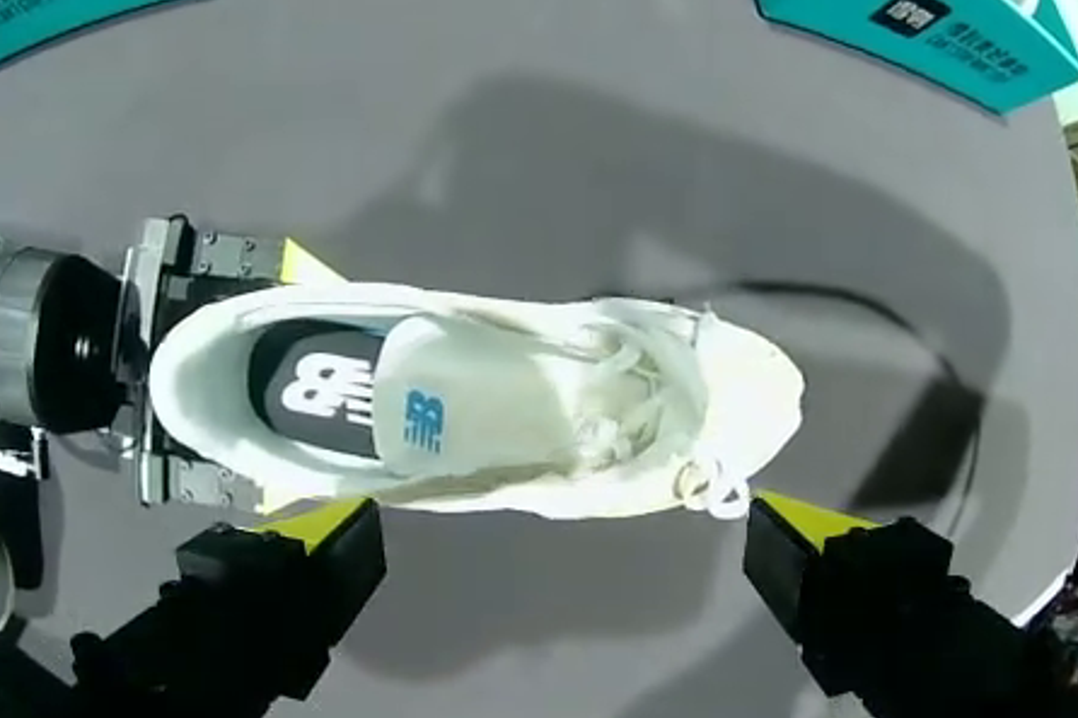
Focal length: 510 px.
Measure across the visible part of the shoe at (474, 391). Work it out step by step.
True size ≈ 7.8 cm
Opposite edges: (471, 508), (478, 298)
Apparent size = √((478 − 471)² + (508 − 298)²) = 210 px
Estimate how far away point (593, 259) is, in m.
0.278
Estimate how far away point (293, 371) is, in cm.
20.5
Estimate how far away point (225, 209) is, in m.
0.238
